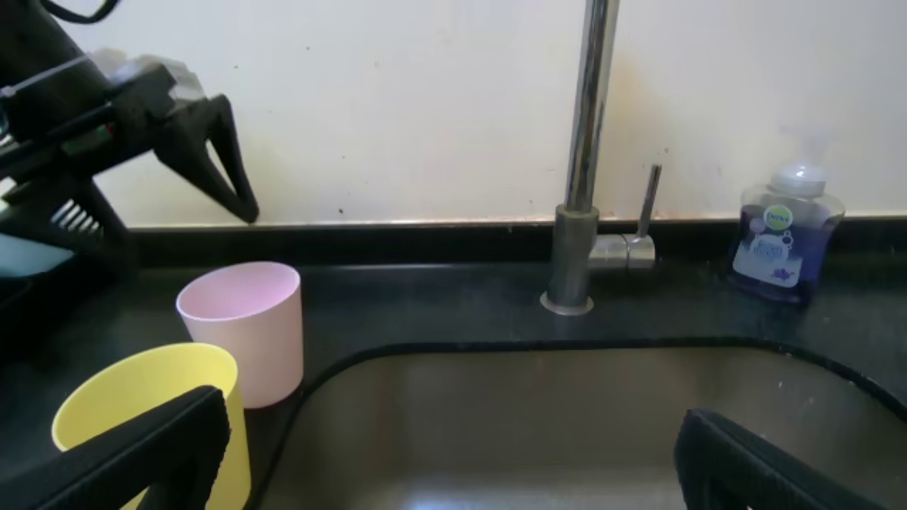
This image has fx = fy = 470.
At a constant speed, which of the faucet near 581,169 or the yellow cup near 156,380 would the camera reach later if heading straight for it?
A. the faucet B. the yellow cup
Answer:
A.
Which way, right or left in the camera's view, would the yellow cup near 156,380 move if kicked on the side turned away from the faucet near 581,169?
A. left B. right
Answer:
B.
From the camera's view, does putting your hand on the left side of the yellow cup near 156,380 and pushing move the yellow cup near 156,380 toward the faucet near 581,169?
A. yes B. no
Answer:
A.
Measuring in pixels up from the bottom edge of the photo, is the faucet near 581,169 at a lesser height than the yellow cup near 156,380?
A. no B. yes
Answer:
A.
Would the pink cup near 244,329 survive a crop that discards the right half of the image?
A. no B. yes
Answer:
B.
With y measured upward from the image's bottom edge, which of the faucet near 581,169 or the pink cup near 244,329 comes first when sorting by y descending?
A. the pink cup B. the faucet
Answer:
B.
